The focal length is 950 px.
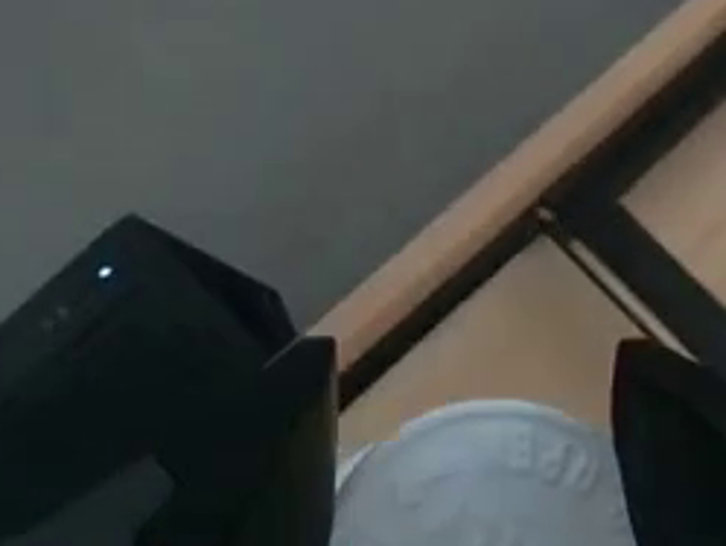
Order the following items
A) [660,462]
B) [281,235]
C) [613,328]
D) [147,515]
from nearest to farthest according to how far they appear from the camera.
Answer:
[147,515] < [660,462] < [613,328] < [281,235]

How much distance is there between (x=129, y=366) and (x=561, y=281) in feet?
1.78

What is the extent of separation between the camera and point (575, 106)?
37.2cm

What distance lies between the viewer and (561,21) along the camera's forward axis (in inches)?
50.46

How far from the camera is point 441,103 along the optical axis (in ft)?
4.11

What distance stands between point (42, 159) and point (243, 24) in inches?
12.64

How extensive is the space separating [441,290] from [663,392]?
0.25 meters

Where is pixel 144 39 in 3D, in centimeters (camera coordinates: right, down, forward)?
(-29.7, -31.9, 128.5)

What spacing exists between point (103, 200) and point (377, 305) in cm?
95.9

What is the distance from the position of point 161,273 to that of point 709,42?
18.20 inches

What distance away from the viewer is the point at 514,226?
348 mm

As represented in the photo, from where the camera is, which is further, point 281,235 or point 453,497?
point 281,235

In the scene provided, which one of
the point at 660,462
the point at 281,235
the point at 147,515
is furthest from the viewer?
the point at 281,235

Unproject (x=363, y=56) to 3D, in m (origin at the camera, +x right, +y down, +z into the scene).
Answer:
(0.001, -0.294, 1.273)

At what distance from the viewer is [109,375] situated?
27.47 inches

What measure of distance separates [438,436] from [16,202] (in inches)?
47.83

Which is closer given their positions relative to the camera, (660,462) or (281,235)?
(660,462)

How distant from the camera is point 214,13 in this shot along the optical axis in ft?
4.25

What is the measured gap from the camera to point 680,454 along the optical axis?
87 mm

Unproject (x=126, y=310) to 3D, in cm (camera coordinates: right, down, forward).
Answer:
(-17.4, 2.7, 71.0)

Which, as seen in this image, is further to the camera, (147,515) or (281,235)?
(281,235)

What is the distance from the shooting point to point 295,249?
3.951ft

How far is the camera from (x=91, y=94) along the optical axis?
1267 mm
